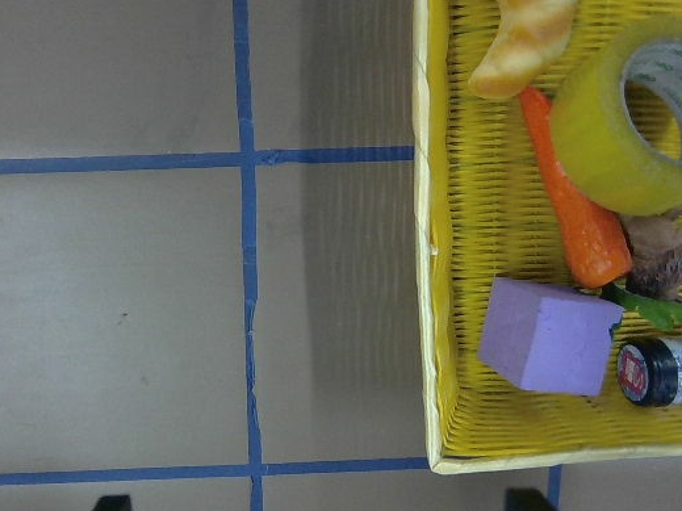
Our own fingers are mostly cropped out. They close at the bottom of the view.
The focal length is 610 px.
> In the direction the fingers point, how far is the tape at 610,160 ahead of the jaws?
Still 0.204 meters.
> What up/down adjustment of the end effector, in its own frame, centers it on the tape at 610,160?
Move 0.110 meters up.
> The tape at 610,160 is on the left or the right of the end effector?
Confirmed: right.
